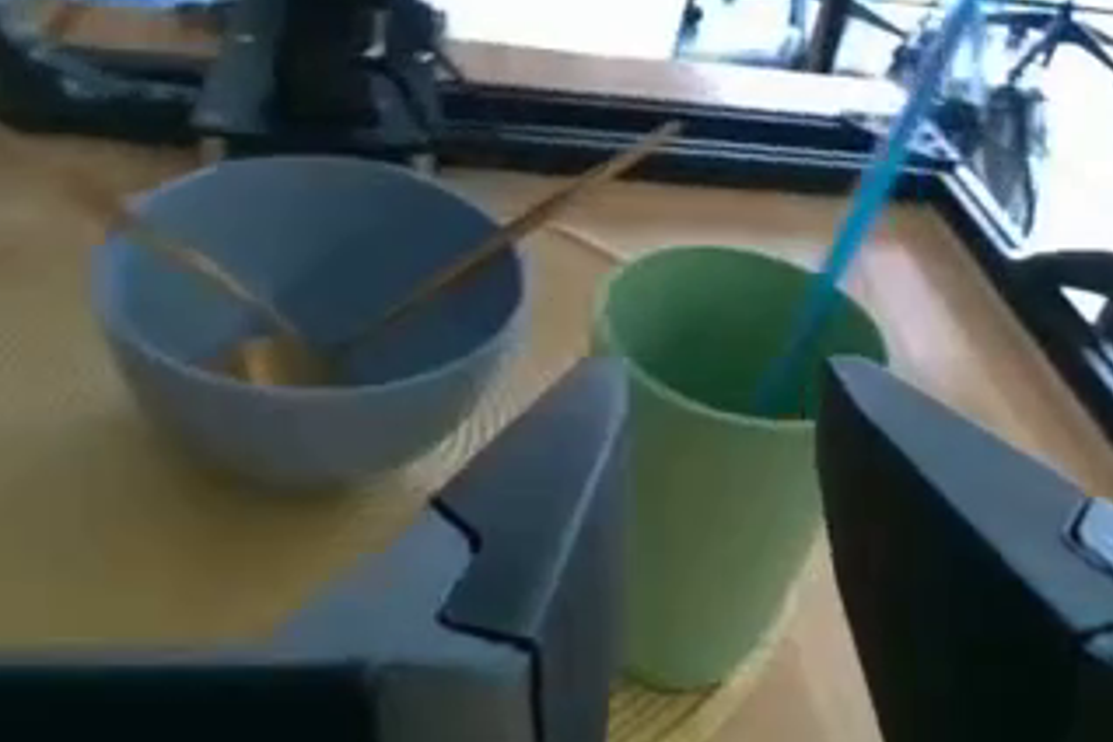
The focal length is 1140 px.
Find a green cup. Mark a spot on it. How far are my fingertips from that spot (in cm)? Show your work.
Where the fingertips would meet: pixel (740, 401), depth ~ 10.9 cm
Green cup: pixel (698, 306), depth ~ 35.4 cm
Forward = object depth - fingertip depth = 35.4 - 10.9 = 24.5 cm
Right of the fingertips ~ 1.1 cm
Down from the fingertips ~ 1.2 cm
Total distance = sqrt(forward**2 + right**2 + down**2) = sqrt(24.5**2 + 1.1**2 + 1.2**2) = 24.6 cm
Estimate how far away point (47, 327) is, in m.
0.448
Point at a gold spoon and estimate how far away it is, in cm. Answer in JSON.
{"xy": [201, 260], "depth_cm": 41.5}
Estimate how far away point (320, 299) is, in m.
0.452
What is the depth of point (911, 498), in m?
0.080
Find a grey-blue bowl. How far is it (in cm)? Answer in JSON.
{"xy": [334, 232], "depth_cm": 45.6}
